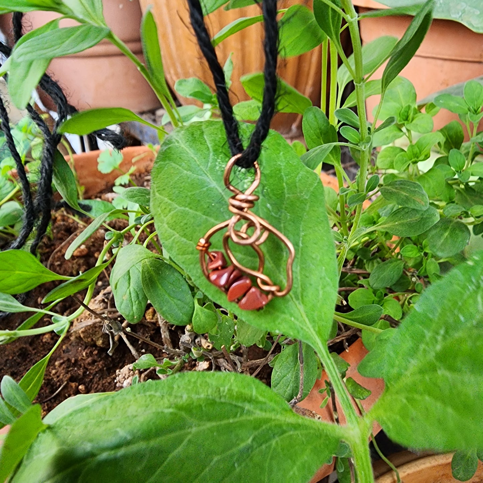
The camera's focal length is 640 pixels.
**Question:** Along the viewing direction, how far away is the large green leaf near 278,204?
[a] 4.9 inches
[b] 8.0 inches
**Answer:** [b] 8.0 inches

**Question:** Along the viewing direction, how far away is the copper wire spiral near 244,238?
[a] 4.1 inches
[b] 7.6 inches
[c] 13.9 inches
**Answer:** [b] 7.6 inches

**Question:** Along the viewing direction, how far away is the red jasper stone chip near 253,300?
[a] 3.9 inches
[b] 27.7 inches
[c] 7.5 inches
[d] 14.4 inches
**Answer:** [c] 7.5 inches

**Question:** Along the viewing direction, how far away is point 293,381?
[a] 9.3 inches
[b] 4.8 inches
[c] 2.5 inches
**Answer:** [a] 9.3 inches

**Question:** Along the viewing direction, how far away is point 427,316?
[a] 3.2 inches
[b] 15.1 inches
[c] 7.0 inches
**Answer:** [c] 7.0 inches

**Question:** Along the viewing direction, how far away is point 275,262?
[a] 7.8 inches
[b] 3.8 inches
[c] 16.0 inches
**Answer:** [a] 7.8 inches

